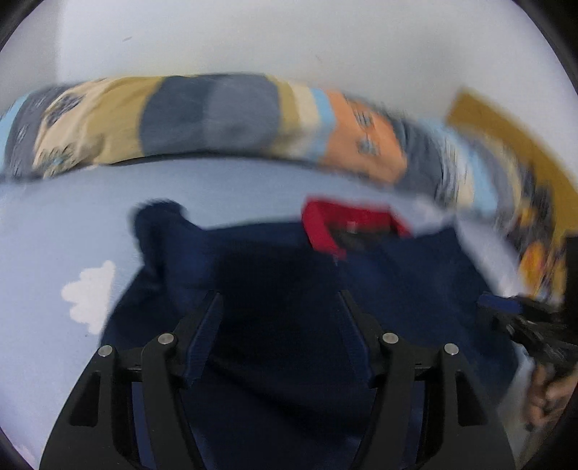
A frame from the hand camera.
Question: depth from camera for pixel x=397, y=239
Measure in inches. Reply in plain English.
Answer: Roughly 9.6 in from the viewpoint.

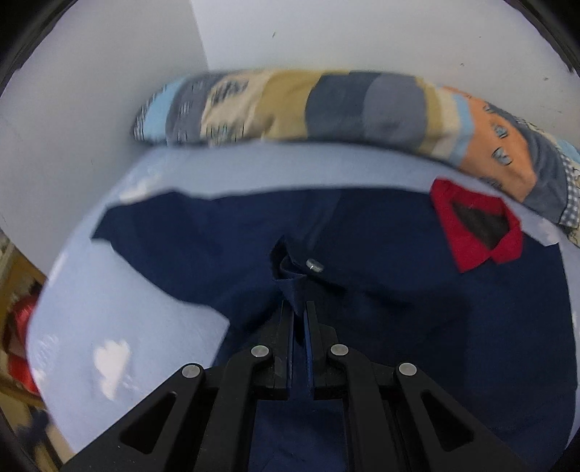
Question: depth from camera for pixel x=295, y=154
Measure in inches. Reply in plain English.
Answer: Roughly 15.8 in from the viewpoint.

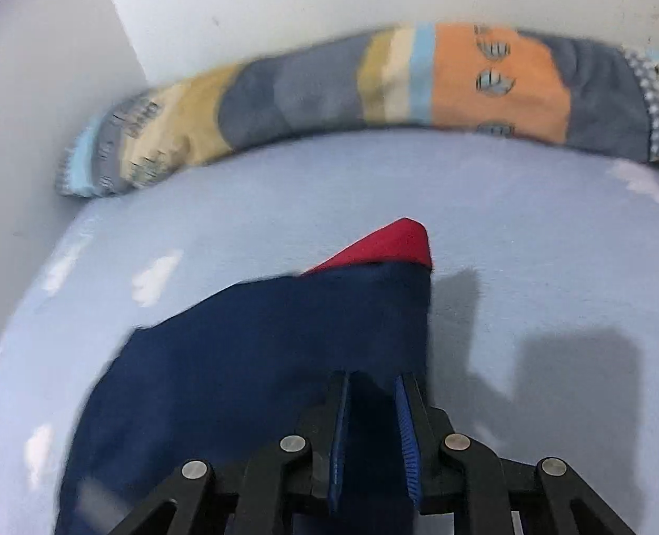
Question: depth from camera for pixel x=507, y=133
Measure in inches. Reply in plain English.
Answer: Roughly 12.7 in from the viewpoint.

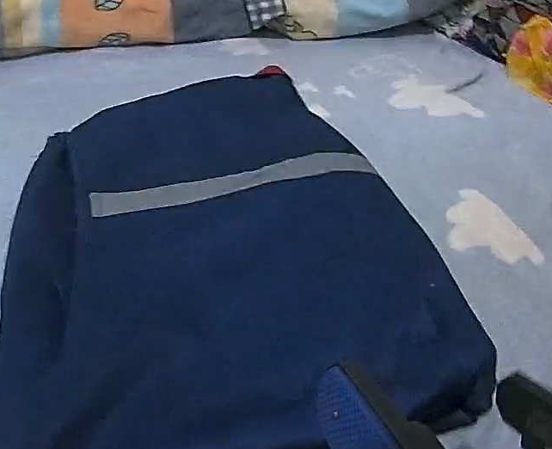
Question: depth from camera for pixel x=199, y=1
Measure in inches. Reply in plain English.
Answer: Roughly 29.0 in from the viewpoint.

